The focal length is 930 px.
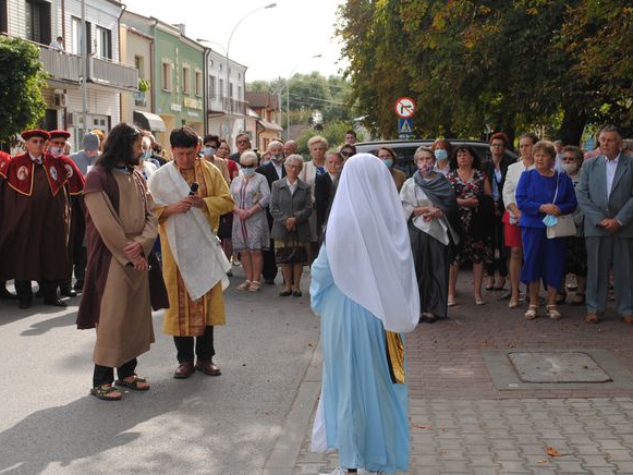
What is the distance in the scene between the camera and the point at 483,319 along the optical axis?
10.4 meters

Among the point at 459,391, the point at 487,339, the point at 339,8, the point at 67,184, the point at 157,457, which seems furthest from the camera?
the point at 339,8

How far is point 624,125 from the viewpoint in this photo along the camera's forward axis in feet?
47.3

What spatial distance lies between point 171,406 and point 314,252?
20.3 feet

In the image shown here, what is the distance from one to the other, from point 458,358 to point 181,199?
2.90 meters

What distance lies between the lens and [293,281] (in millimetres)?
13069

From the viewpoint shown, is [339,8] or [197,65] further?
[197,65]

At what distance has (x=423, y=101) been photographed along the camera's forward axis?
24.0 metres

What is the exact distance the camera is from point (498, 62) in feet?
57.6

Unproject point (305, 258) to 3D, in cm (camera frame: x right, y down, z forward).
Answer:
(-15, 29, 1256)

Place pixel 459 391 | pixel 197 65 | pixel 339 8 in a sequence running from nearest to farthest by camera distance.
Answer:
pixel 459 391, pixel 339 8, pixel 197 65

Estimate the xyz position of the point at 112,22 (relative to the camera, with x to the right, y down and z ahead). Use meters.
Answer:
(-8.70, -9.18, 39.63)

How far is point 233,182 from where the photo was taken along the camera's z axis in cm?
1330

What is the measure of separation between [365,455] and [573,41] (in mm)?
11446

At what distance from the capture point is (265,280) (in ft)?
45.6

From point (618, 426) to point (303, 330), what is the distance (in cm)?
452

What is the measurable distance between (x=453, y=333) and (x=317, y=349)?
1.57 meters

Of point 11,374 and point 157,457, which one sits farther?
point 11,374

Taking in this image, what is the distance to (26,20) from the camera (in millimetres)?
32064

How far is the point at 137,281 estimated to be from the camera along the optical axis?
7.03 meters

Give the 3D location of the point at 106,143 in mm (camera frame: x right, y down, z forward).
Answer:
(-1582, -709, 6988)

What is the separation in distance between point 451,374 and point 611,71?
18.8ft

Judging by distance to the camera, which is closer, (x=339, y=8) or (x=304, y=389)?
(x=304, y=389)
